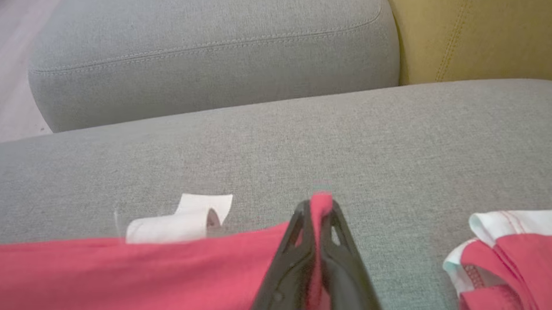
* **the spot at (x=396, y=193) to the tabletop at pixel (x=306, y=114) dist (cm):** Can't see any tabletop
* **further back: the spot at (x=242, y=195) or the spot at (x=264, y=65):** spot at (x=264, y=65)
